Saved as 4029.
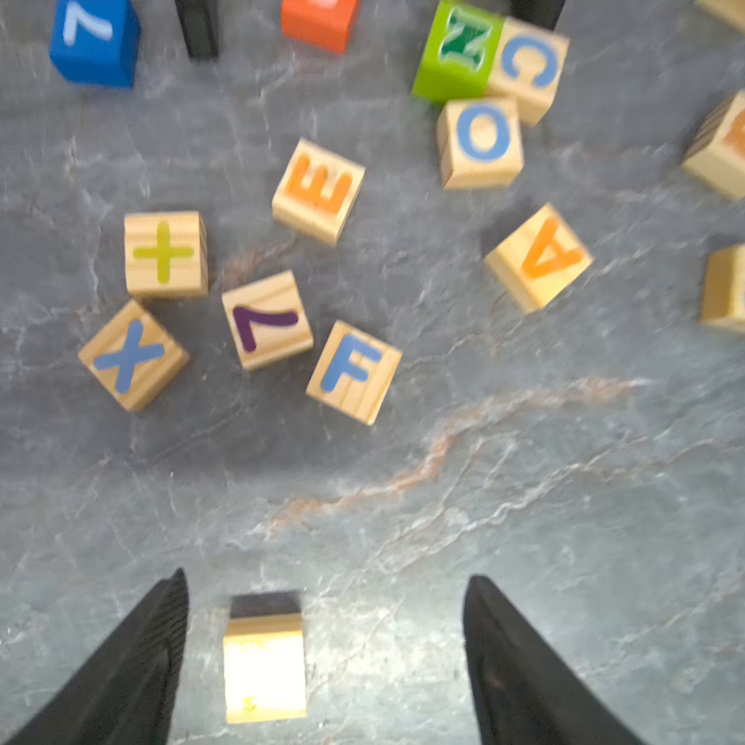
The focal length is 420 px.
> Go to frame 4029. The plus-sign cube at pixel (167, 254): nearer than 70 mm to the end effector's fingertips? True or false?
False
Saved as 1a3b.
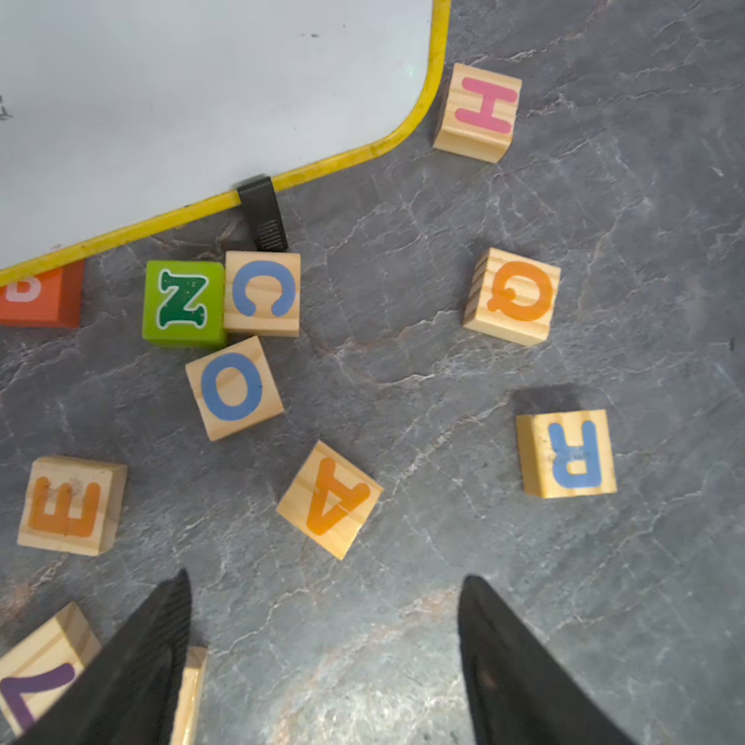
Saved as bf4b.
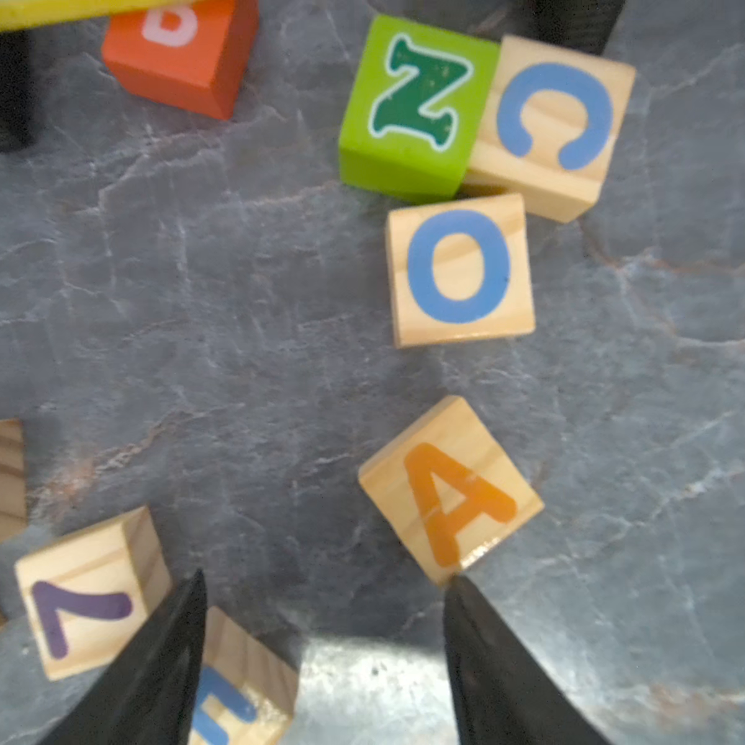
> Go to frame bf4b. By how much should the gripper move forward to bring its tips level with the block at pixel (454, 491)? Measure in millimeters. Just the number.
9
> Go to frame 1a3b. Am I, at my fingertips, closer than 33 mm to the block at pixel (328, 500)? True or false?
False
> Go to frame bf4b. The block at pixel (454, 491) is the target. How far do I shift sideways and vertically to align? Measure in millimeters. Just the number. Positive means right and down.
[32, -23]
